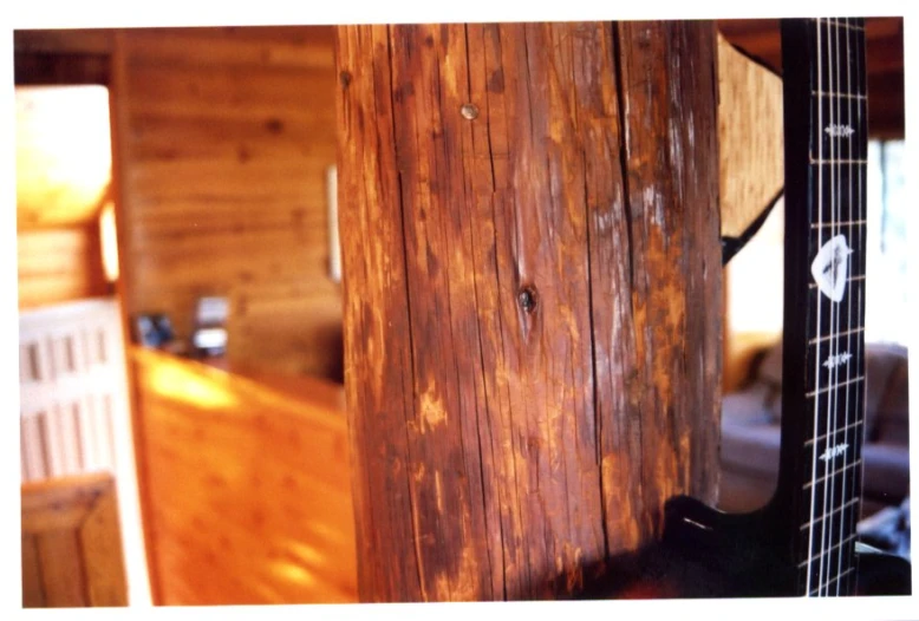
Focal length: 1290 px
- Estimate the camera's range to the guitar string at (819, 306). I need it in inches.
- approx. 25.8 inches
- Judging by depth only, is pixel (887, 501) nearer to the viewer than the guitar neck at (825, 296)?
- no
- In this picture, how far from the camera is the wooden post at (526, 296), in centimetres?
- approx. 62.6 centimetres
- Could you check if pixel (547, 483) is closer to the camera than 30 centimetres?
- no
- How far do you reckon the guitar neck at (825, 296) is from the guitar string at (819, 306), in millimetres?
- approx. 6 millimetres
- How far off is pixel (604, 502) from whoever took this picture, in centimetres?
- approx. 65.2 centimetres
